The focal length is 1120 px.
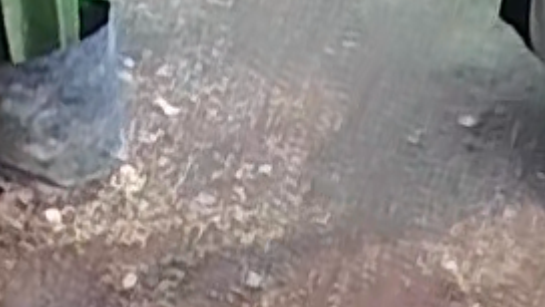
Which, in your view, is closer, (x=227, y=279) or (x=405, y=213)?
(x=227, y=279)

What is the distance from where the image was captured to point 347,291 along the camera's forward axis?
1022mm

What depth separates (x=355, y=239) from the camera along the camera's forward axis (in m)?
1.09

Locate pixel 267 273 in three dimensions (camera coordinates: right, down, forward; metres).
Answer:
(-0.005, 0.110, 1.028)

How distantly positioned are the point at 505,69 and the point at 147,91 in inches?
18.56

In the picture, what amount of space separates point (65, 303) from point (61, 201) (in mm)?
157

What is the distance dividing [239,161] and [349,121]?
6.51 inches

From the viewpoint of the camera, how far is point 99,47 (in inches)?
44.78

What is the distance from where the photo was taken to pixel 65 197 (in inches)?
43.89

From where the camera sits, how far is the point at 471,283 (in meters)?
1.03

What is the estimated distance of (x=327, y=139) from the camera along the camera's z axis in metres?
1.29

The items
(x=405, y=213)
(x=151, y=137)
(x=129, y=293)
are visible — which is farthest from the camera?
(x=151, y=137)

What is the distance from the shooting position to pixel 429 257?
106.9cm

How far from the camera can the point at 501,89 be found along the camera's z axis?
4.693 feet

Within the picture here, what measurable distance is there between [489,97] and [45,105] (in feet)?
1.95

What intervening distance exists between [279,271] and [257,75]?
46.4 centimetres

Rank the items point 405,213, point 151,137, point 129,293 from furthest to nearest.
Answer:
point 151,137, point 405,213, point 129,293

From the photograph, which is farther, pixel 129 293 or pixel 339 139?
pixel 339 139

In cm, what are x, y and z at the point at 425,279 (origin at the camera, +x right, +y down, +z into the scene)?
(14.2, 11.7, 104.1)

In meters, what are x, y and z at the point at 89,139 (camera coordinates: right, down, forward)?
(-0.182, -0.014, 1.124)

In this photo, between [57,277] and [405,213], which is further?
[405,213]

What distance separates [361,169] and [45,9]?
0.37 m

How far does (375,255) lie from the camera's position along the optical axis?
1074mm
